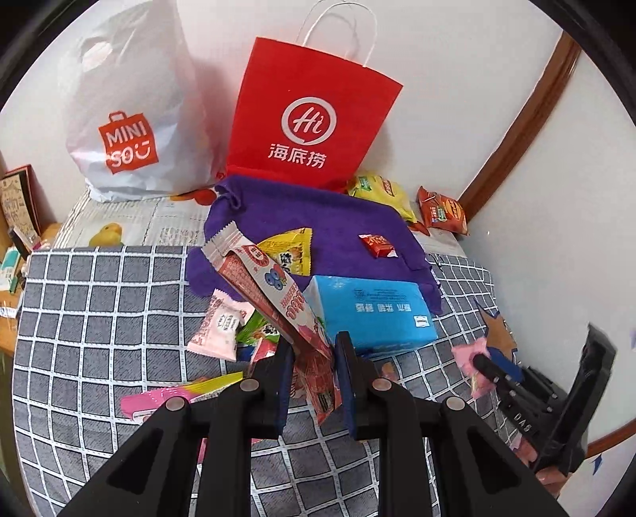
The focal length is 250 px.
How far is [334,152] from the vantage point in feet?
1.215

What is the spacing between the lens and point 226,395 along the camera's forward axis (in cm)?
6.7

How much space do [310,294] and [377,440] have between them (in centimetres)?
18.3

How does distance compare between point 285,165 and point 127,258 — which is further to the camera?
point 285,165

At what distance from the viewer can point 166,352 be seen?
0.208 m

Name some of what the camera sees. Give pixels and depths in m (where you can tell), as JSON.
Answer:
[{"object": "yellow triangular packet", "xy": [289, 254], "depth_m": 0.292}, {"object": "pink-and-yellow wrapper", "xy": [179, 393]}, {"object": "red paper bag", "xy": [310, 115], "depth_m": 0.312}, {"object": "white plastic bag", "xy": [131, 131], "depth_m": 0.219}, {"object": "small red sweet", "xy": [378, 245], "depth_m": 0.395}, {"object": "purple cloth", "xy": [318, 222], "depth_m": 0.412}]

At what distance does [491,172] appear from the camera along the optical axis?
1.761 ft

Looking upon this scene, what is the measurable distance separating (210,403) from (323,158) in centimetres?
39.5

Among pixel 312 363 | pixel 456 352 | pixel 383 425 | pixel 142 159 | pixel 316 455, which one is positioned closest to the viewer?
pixel 383 425

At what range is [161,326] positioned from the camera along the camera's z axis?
22.0cm

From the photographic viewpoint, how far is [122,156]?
239 millimetres

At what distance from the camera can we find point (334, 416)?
0.231 metres

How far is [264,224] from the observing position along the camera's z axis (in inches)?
14.48

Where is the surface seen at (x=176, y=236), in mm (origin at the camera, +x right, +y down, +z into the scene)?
(-193, -56, 302)

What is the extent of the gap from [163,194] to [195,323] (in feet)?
0.774

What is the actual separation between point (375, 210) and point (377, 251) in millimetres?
123

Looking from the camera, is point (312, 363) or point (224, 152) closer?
point (312, 363)

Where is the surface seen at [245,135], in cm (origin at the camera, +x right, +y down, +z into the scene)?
(-10.5, -21.8, 32.1)
